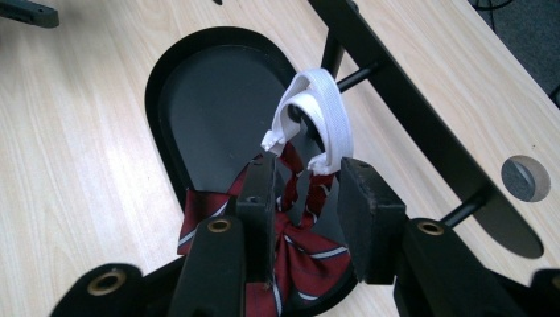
does the white strap at 322,112 sit further than 0.2 m away from the lens
A) No
B) Yes
-> A
What distance separates point 484,57 from the camera?
A) 0.613 m
B) 0.184 m
C) 0.336 m
D) 1.120 m
-> C
What distance separates point 15,152 from the camera?
A) 0.146 m
B) 1.279 m
C) 0.301 m
D) 0.621 m
-> C
Measure the white strap at 322,112 to point 484,57, straight line.
A) 0.331 m
B) 0.473 m
-> A
From the camera's point of view, is point 470,120 more than 0.7 m away?
A) Yes
B) No
-> B
does the camera sit more than 0.24 m from point 451,27
A) Yes
B) No
-> A
